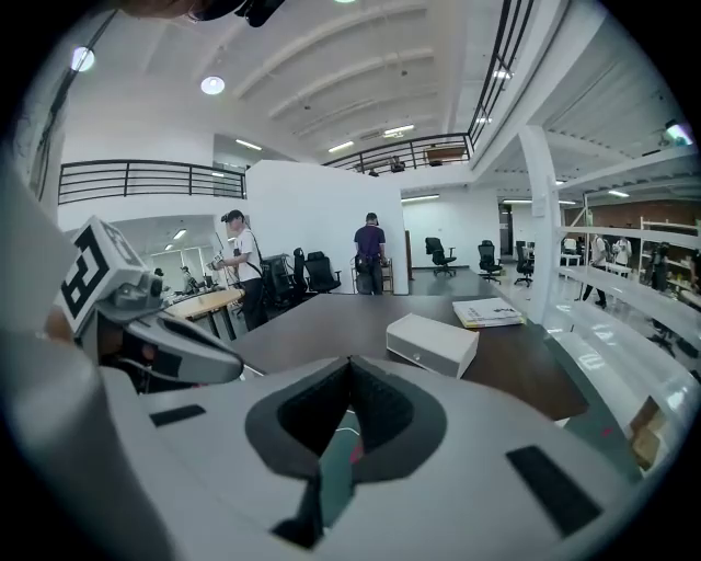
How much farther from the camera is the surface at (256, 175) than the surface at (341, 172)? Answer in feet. 2.3 ft
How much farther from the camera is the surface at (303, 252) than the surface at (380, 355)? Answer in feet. 9.9 ft
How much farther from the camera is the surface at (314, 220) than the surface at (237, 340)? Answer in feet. 8.6 ft
